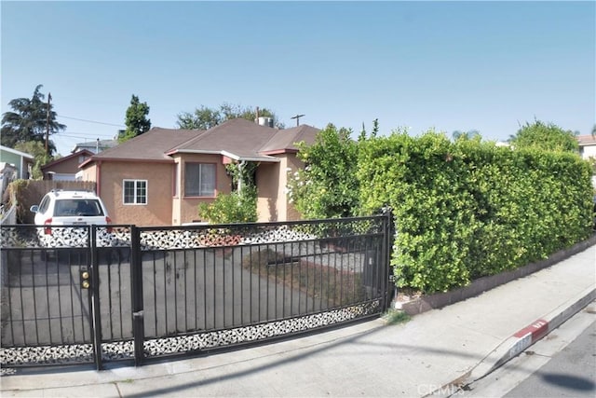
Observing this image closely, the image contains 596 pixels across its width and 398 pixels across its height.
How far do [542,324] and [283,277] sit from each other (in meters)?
3.85

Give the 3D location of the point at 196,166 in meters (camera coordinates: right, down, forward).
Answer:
(-4.09, -1.31, 15.71)

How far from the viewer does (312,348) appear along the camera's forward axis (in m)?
4.59

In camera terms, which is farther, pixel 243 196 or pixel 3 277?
pixel 243 196

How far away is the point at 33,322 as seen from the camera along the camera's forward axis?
3949 millimetres

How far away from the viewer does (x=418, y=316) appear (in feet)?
19.0

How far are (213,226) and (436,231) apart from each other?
354 centimetres

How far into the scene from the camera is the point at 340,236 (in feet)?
17.5

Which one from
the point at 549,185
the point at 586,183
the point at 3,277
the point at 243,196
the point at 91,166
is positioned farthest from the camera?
the point at 91,166

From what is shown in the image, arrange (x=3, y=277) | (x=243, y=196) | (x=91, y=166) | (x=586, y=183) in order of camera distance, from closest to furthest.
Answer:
(x=3, y=277) → (x=586, y=183) → (x=243, y=196) → (x=91, y=166)

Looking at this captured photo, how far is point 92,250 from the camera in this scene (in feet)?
12.3

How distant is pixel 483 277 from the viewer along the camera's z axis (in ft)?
23.6

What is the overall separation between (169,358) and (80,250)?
1.42 meters

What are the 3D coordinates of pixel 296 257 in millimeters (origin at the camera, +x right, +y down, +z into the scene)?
(-17, 734, 4898)

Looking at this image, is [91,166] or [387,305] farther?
[91,166]

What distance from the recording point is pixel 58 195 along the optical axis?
10.1 metres

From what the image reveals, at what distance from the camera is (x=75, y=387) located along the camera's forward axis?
3471 millimetres

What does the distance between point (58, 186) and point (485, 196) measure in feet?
59.3

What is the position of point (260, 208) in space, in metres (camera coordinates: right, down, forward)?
(-1.53, 0.38, 15.88)

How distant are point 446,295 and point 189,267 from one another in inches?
166

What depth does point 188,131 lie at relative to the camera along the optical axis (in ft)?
64.0

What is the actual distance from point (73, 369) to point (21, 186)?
17.4 m

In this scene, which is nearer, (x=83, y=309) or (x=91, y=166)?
(x=83, y=309)
